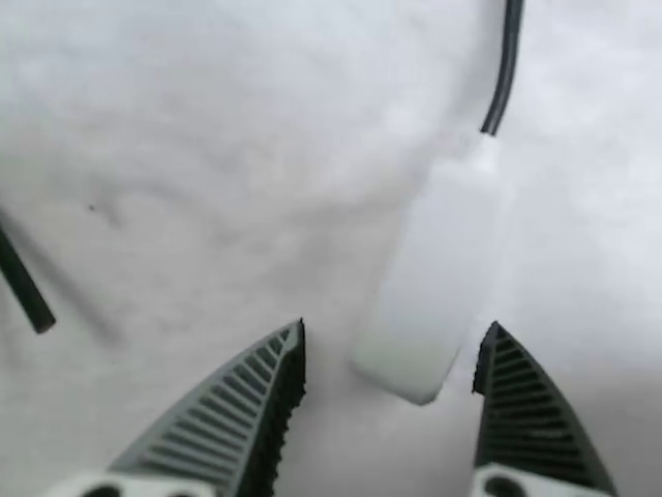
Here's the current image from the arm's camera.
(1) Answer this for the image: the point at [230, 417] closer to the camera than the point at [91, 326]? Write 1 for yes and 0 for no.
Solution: 1
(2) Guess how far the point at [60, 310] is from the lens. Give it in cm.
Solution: Estimated at 14.3 centimeters.
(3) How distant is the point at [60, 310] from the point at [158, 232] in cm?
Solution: Straight line: 4.0 centimeters.
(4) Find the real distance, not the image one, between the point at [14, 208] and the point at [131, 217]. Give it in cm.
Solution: It comes to 3.2 centimeters.
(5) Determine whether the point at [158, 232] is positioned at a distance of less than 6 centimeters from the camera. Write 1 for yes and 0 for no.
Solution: 0
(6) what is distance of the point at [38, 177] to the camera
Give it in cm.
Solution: Somewhere near 13.1 centimeters.
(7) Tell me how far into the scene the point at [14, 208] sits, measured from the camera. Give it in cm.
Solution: It's roughly 13.3 centimeters from the lens.
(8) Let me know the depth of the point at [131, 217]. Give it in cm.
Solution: Around 13.5 centimeters.
